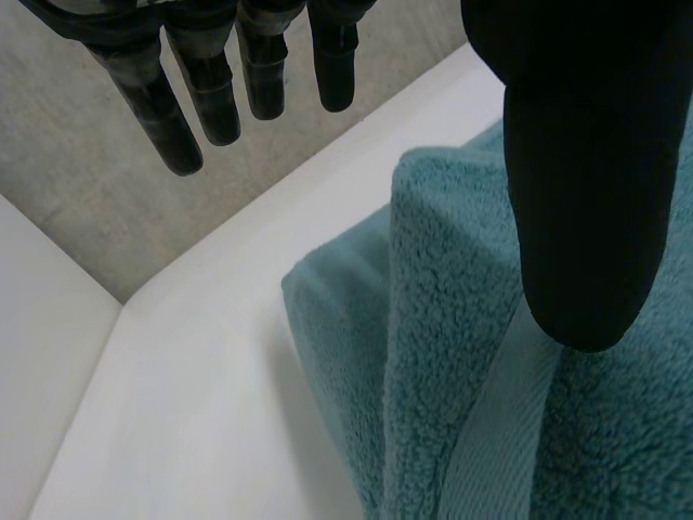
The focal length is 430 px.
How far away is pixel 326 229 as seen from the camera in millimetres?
332

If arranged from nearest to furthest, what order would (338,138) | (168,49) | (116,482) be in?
(116,482) → (168,49) → (338,138)

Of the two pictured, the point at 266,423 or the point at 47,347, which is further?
the point at 47,347

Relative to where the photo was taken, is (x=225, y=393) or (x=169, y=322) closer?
(x=225, y=393)

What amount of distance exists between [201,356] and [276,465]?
14.1 centimetres

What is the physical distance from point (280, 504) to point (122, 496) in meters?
0.114

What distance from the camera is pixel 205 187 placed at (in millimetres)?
570

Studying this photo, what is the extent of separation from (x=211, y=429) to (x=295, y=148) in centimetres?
44.9

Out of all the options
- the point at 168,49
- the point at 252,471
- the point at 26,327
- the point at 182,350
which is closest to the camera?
the point at 252,471

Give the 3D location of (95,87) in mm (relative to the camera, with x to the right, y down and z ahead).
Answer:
(-298, -209, 498)

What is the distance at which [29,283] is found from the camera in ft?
1.388

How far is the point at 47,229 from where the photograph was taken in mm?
530

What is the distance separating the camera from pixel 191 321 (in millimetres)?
352

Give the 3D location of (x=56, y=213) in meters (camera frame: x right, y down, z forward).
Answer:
(-0.364, -0.062, 0.527)

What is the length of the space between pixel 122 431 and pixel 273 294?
0.129m

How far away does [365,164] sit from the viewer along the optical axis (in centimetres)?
41.1

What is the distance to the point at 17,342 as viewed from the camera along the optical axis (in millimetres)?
351

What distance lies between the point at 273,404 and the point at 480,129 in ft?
0.774

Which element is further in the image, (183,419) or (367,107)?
(367,107)

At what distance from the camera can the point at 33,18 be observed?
0.463 meters

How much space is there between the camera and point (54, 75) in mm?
483

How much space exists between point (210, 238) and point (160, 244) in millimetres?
77

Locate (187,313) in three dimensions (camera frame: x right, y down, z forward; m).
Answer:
(-0.140, 0.044, 0.371)
